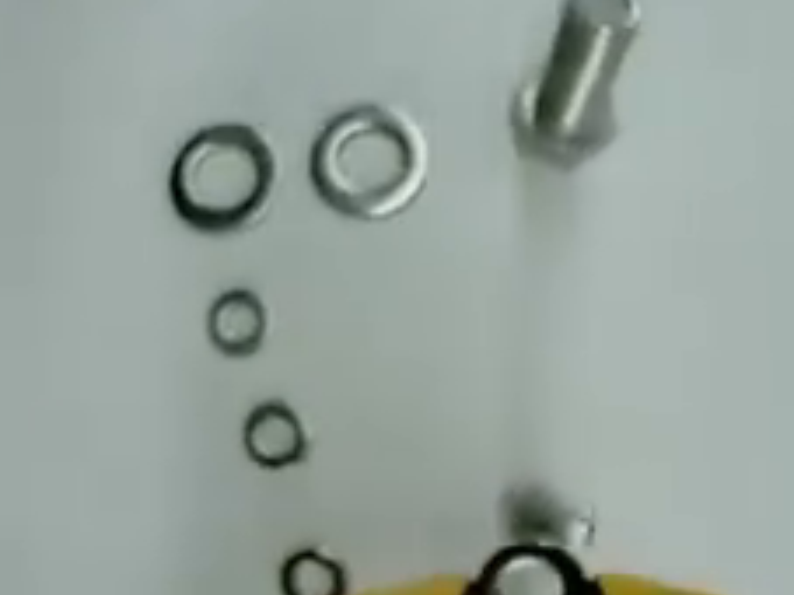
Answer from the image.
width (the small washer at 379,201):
3 centimetres
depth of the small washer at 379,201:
22 centimetres
